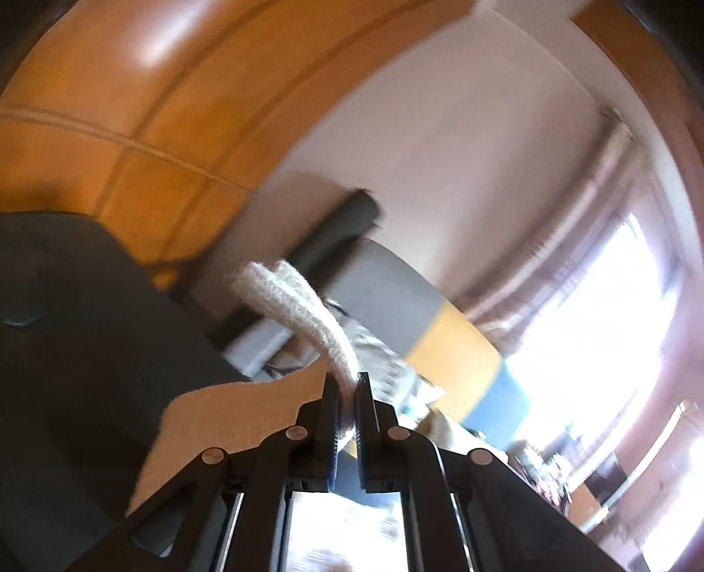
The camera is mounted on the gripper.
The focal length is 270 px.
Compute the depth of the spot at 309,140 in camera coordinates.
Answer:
About 1.088 m
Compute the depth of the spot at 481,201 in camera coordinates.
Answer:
About 1.071 m
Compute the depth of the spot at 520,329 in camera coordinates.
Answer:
About 1.026 m
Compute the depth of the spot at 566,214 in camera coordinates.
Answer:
About 0.899 m
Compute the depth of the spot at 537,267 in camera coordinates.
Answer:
About 0.983 m
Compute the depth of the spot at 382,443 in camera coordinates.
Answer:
About 0.080 m
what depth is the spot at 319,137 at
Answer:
About 1.079 m
